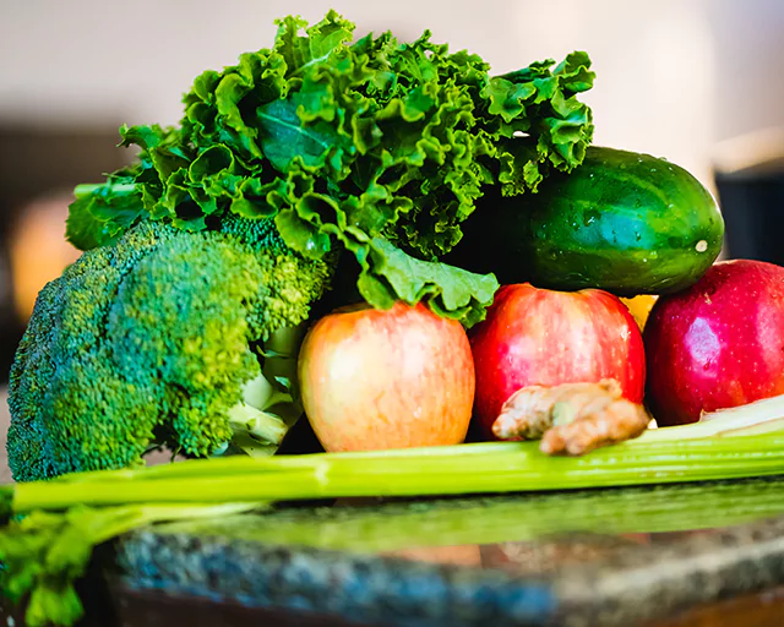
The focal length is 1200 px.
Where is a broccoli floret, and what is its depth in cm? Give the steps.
Location: (150, 348)
Opposite edges: (7, 443), (294, 255)
Span in the image = √((294 − 7)² + (443 − 255)²) = 343 px
Physical span ≈ 14.2 cm
Depth = focal length × physical span ÷ span in the image = 1200 × 14.2 ÷ 343 = 49.7 cm
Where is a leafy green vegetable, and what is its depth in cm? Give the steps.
Location: (350, 152)
Opposite edges: (79, 189), (589, 130)
Span in the image = √((589 − 79)² + (189 − 130)²) = 513 px
Physical span ≈ 22.9 cm
Depth = focal length × physical span ÷ span in the image = 1200 × 22.9 ÷ 513 = 53.6 cm
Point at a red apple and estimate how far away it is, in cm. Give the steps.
Location: (553, 344)
Opposite edges: (474, 356), (640, 333)
Span in the image = √((640 − 474)² + (356 − 333)²) = 168 px
Physical span ≈ 7.8 cm
Depth = focal length × physical span ÷ span in the image = 1200 × 7.8 ÷ 168 = 55.7 cm
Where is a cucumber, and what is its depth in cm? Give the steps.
Location: (599, 228)
Opposite edges: (457, 247), (722, 218)
Span in the image = √((722 − 457)² + (247 − 218)²) = 267 px
Physical span ≈ 13.1 cm
Depth = focal length × physical span ÷ span in the image = 1200 × 13.1 ÷ 267 = 58.9 cm
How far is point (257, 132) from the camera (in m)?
0.531
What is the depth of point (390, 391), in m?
0.514
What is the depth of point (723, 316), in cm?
58.7
